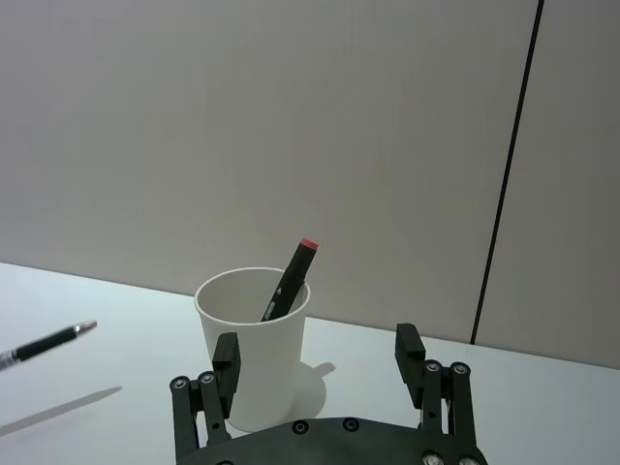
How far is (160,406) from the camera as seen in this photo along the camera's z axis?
332 millimetres

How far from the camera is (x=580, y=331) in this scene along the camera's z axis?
37.7 centimetres

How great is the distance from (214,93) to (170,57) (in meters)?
0.060

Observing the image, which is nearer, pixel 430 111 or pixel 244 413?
pixel 244 413

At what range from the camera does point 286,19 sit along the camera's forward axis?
35.1 cm

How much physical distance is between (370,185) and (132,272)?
0.343 m

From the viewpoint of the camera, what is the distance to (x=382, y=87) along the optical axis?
1.147 ft

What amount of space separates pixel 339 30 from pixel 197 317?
34.7 centimetres

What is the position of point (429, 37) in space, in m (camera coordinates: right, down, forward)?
(0.104, -0.168, 0.325)

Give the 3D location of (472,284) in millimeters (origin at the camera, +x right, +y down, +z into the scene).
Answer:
(170, 53, 392)

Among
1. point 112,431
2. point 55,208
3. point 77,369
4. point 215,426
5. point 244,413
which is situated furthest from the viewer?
point 55,208

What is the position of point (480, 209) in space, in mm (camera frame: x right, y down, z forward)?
(165, -22, 363)

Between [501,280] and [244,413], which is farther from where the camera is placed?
[501,280]

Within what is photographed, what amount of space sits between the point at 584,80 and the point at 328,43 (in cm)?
21.5

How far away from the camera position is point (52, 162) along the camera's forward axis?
0.484 metres

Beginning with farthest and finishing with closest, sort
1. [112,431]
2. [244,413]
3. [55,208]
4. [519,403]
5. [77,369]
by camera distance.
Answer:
[55,208] > [77,369] > [519,403] > [112,431] > [244,413]

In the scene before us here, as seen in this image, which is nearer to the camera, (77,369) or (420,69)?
(420,69)

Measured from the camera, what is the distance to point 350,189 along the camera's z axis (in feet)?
1.287

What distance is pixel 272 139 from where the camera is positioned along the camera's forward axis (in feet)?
1.300

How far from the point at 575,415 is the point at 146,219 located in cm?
48.7

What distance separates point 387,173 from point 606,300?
24.1 cm

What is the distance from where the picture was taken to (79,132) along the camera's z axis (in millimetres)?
457

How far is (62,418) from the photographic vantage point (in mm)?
317
